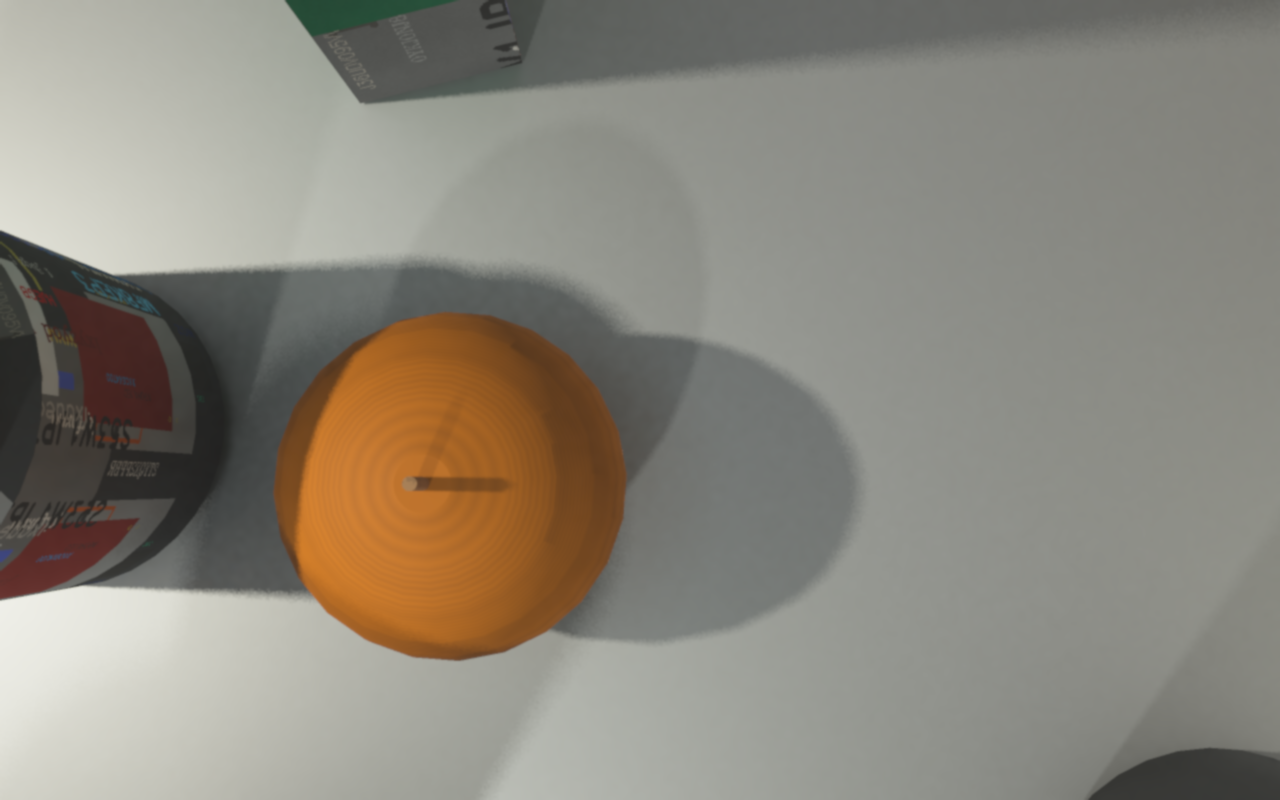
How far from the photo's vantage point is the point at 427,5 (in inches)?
8.48

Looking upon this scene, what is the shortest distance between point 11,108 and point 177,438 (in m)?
0.106

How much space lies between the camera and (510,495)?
0.600 feet

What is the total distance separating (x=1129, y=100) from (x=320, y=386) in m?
0.206

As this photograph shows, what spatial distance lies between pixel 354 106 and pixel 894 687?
0.637 feet

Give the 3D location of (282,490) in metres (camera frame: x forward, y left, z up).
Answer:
(0.193, 0.068, -0.017)

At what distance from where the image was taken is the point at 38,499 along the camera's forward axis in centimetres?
17.3

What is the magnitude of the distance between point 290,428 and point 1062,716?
7.38 inches

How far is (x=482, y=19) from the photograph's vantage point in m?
0.228

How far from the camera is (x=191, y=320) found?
25.0 cm

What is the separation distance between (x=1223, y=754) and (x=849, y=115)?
0.574 ft

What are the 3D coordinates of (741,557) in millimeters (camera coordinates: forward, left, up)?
(245, -24, -38)

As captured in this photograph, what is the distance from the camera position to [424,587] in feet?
0.601

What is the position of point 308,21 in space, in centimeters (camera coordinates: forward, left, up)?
(21.0, 6.8, 7.8)

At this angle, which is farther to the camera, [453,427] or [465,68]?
[465,68]

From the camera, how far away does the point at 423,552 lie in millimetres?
181

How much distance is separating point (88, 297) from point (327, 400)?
0.052 metres

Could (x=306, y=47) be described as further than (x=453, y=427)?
Yes

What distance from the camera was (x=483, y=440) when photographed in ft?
0.601

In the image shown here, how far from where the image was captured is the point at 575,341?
0.250m
